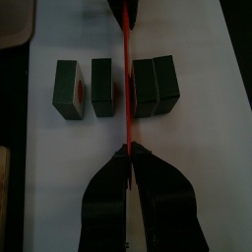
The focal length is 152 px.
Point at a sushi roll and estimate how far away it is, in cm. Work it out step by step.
Pixel: (102, 87)
Edges: (92, 88), (112, 87)
Size in the image = √((112 - 92)² + (88 - 87)²) = 20 px
Actual size ≈ 2.0 cm
Depth = focal length × actual size / size in the image = 152 × 2.0 / 20 = 15.2 cm
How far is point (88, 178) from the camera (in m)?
0.17
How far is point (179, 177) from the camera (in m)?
0.08
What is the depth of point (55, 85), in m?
0.15
